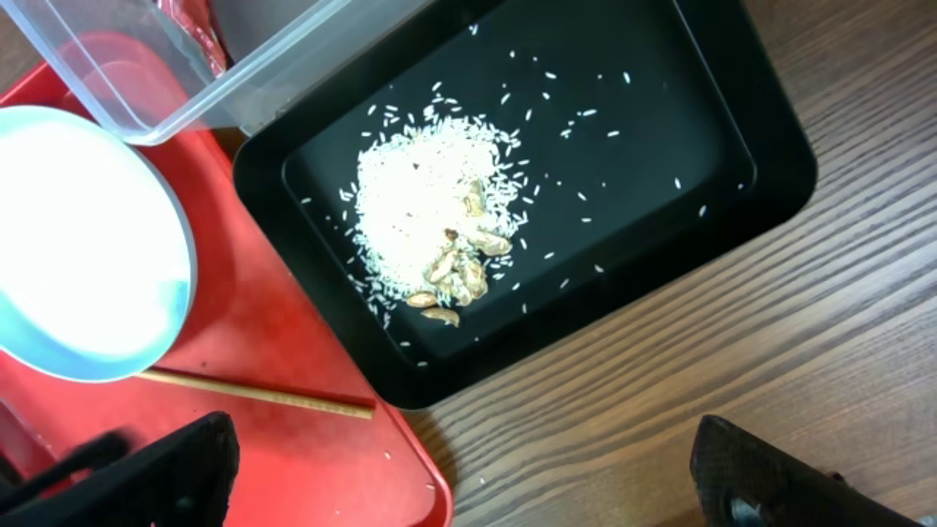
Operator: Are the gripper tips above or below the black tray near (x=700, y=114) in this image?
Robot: In the image, the gripper tips are below the black tray near (x=700, y=114).
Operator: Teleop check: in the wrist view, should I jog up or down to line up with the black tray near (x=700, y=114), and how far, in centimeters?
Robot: It's 3.6 cm up.
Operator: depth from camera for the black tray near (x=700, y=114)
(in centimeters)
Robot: It's 26.7 cm away.
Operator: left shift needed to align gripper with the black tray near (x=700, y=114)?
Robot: No
